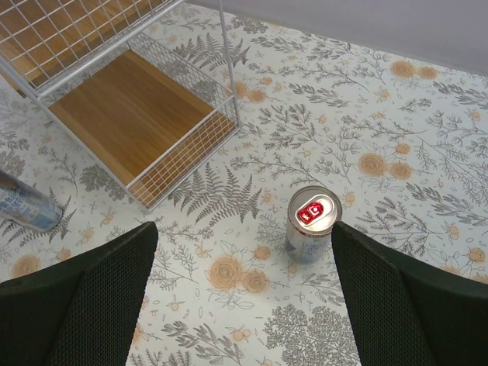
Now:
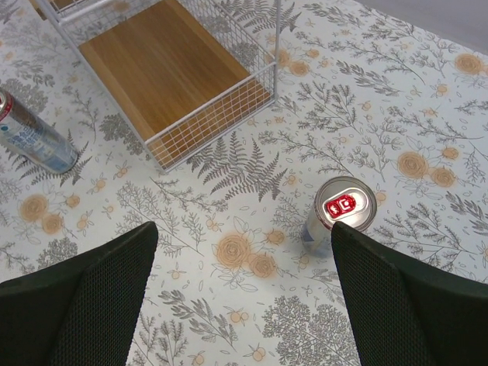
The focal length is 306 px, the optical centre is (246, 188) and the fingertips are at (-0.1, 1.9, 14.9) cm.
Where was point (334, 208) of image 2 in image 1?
[306, 215]
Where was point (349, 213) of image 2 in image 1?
[319, 217]
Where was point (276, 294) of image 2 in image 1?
[272, 306]
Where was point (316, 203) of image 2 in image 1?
[289, 214]
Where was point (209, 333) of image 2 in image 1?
[216, 356]
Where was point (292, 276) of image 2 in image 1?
[283, 286]
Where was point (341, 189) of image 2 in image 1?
[309, 198]
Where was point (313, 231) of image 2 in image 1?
[293, 240]
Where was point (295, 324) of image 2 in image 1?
[295, 330]
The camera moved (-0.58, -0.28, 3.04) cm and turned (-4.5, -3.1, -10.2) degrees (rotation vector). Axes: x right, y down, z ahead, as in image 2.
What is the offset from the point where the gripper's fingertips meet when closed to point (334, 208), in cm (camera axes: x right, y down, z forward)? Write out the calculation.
Same point in image 1: (306, 215)
Lens distortion: small
Corrected for the turn = (306, 215) rotated by (4.5, 3.1, 10.2) degrees = (319, 203)
Parallax in x = 319 - 334 = -15 px
Pixels from centre = 319 - 246 = 73 px
Depth = (focal length * move right - pixels from centre * move ahead) / parallax = (306 * (-0.58) - 73 * 3.04) / (-15) = (-177.48 - 221.92) / (-15) = -399.4 / (-15) = 26.6 cm
Right of the camera = (x - centre x) * depth / focal length = (334 - 246) * 26.6 / 306 = 7.6 cm
Down from the camera = (y - centre y) * depth / focal length = (208 - 188) * 26.6 / 306 = 1.7 cm
From the fingertips = (right, down, depth) - fingertips = (7.6, 1.7, 26.6) - (-0.1, 1.9, 14.9) = (7.7, -0.2, 11.7) cm
Between the fingers? no
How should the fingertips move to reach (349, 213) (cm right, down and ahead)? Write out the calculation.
Same point in image 1: (319, 217)
Lens distortion: small
Corrected for the turn = (319, 217) rotated by (4.5, 3.1, 10.2) degrees = (332, 207)
Parallax in x = 332 - 349 = -17 px
Pixels from centre = 332 - 246 = 86 px
Depth = (focal length * move right - pixels from centre * move ahead) / parallax = (306 * (-0.58) - 86 * 3.04) / (-17) = (-177.48 - 261.44) / (-17) = -438.92 / (-17) = 25.8 cm
Right of the camera = (x - centre x) * depth / focal length = (349 - 246) * 25.8 / 306 = 8.7 cm
Down from the camera = (y - centre y) * depth / focal length = (213 - 188) * 25.8 / 306 = 2.1 cm
From the fingertips = (right, down, depth) - fingertips = (8.7, 2.1, 25.8) - (-0.1, 1.9, 14.9) = (8.8, 0.2, 10.9) cm
Between the fingers? no
